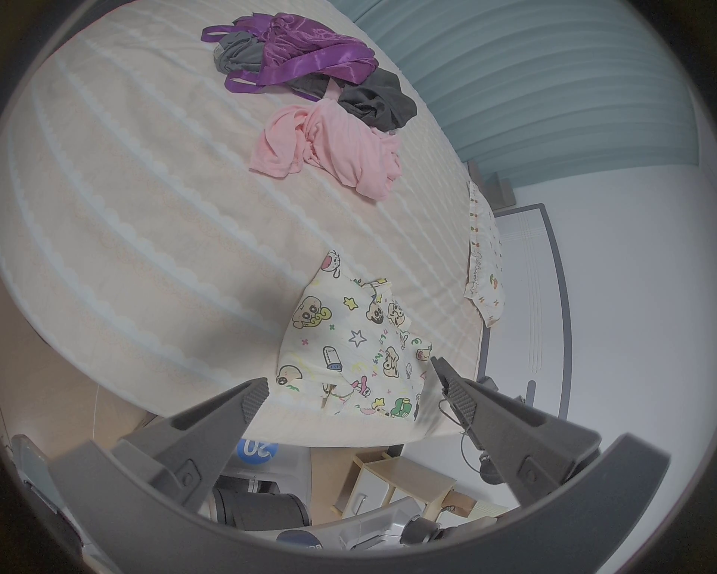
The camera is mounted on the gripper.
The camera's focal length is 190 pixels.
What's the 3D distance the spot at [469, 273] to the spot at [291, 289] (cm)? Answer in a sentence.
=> It's about 74.2 centimeters.
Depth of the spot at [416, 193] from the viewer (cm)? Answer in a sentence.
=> It's about 50.9 centimeters away.
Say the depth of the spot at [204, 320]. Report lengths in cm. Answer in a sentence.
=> Its depth is about 17.4 centimeters.
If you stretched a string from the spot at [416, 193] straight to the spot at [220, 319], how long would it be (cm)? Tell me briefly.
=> Estimated: 54.6 centimeters.
